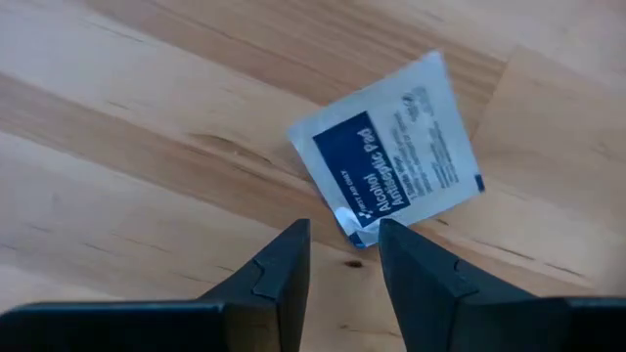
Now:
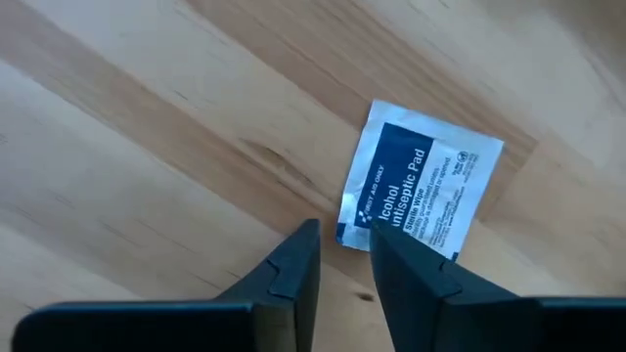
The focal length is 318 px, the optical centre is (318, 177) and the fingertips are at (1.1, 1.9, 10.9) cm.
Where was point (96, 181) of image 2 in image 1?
[66, 205]
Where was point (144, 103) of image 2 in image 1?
[85, 120]
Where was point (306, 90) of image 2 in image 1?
[240, 70]
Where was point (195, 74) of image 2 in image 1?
[127, 83]
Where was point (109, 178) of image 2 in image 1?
[76, 199]
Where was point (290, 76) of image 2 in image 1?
[222, 61]
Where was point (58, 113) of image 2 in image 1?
[16, 151]
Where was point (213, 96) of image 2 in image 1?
[150, 98]
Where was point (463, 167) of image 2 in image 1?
[418, 107]
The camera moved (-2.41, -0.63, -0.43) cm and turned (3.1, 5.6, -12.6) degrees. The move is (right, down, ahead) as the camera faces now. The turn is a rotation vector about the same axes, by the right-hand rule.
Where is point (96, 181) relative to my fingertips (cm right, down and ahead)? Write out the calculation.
In image 1: (66, 205)
Lens distortion: small
With the camera's turn undone = (66, 205) rotated by (-3.1, -5.6, 12.6) degrees = (9, 161)
Disparity in x = 9 - 96 = -87 px
Pixels from centre = 9 - 318 = -309 px
Depth = (focal length * move right - pixels from centre * move ahead) / disparity = (318 * (-2.41) - (-309) * (-0.43)) / (-87) = (-766.38 - 132.87) / (-87) = -899.25 / (-87) = 10.3 cm
Right of the camera = (x - centre x) * depth / focal length = (96 - 318) * 10.3 / 318 = -7.2 cm
Down from the camera = (y - centre y) * depth / focal length = (181 - 177) * 10.3 / 318 = 0.1 cm
From the fingertips = (right, down, depth) - fingertips = (-7.2, 0.1, 10.3) - (1.1, 1.9, 10.9) = (-8.3, -1.8, -0.6) cm
Between the fingers? no
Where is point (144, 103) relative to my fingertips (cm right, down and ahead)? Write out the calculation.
In image 1: (85, 120)
Lens distortion: small
With the camera's turn undone = (85, 120) rotated by (-3.1, -5.6, 12.6) degrees = (55, 78)
Disparity in x = 55 - 144 = -89 px
Pixels from centre = 55 - 318 = -263 px
Depth = (focal length * move right - pixels from centre * move ahead) / disparity = (318 * (-2.41) - (-263) * (-0.43)) / (-89) = (-766.38 - 113.09) / (-89) = -879.47 / (-89) = 9.9 cm
Right of the camera = (x - centre x) * depth / focal length = (144 - 318) * 9.9 / 318 = -5.4 cm
Down from the camera = (y - centre y) * depth / focal length = (103 - 177) * 9.9 / 318 = -2.3 cm
From the fingertips = (right, down, depth) - fingertips = (-5.4, -2.3, 9.9) - (1.1, 1.9, 10.9) = (-6.5, -4.2, -1.0) cm
Between the fingers? no
